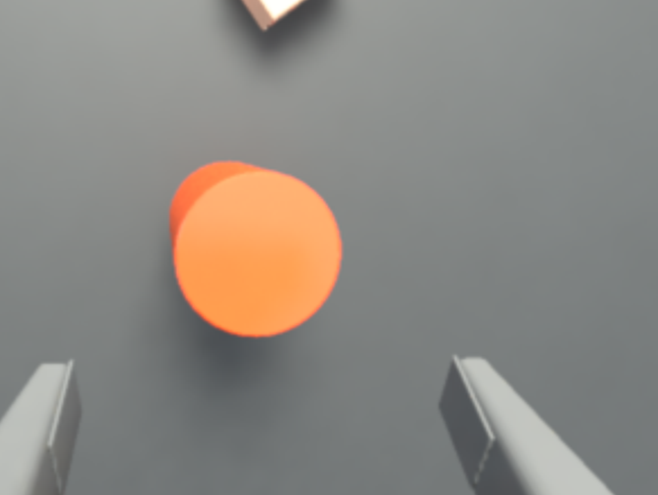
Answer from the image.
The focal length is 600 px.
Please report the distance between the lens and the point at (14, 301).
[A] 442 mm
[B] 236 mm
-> B
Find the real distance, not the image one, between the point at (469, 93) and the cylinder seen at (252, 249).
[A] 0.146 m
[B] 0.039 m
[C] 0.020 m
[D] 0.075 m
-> A
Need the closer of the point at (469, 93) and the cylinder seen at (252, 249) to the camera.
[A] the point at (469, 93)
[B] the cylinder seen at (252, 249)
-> B
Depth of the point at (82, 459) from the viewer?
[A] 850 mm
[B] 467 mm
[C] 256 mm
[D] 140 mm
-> C
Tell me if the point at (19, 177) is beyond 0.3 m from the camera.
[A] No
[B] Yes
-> A
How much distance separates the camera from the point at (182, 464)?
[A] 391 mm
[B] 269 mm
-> B
